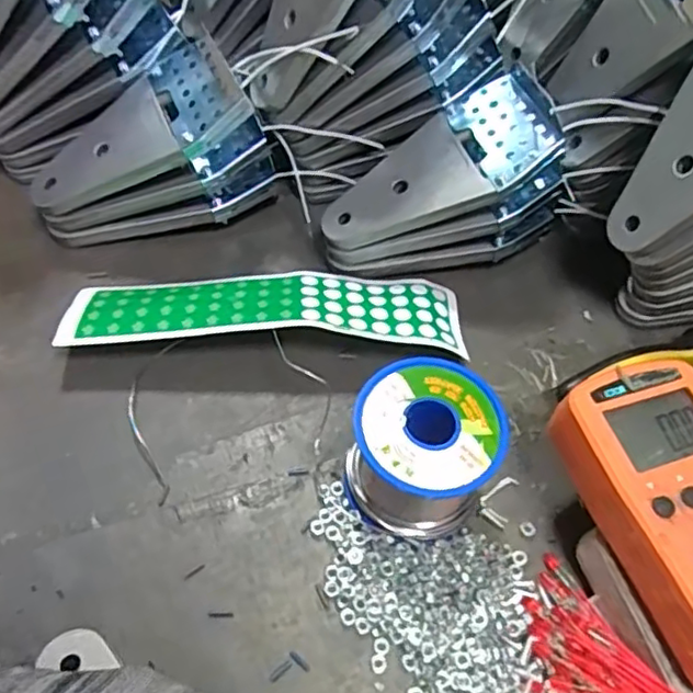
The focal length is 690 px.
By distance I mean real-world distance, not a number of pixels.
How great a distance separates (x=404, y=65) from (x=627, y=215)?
0.149 metres

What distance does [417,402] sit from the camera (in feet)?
0.993

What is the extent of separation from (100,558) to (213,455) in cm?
7.1

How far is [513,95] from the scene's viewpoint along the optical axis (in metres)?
0.393

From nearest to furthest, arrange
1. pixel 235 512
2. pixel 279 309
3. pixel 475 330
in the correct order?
pixel 235 512 → pixel 279 309 → pixel 475 330

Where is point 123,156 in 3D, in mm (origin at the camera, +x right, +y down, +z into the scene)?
(-126, -108, 388)

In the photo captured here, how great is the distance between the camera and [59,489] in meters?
0.331

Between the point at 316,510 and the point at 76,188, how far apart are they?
0.758 feet

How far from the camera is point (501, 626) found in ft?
0.991

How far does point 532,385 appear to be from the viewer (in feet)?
1.275

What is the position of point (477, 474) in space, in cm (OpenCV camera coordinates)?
(5.5, 5.3, 28.6)

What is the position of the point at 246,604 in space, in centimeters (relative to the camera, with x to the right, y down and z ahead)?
(-4.5, 11.5, 30.7)

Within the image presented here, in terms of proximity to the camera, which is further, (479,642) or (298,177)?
(298,177)

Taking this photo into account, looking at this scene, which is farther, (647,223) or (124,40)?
(124,40)

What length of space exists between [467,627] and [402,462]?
0.268 feet

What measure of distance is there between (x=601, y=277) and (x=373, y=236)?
15.0 cm

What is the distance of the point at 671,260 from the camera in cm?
35.9

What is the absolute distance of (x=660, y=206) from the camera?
345 millimetres

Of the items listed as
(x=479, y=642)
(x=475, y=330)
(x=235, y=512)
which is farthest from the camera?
(x=475, y=330)

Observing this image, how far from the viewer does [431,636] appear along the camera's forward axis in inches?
11.75

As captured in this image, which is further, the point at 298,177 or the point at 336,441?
the point at 298,177

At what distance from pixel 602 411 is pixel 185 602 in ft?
0.656

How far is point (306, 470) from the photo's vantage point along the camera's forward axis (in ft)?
1.136
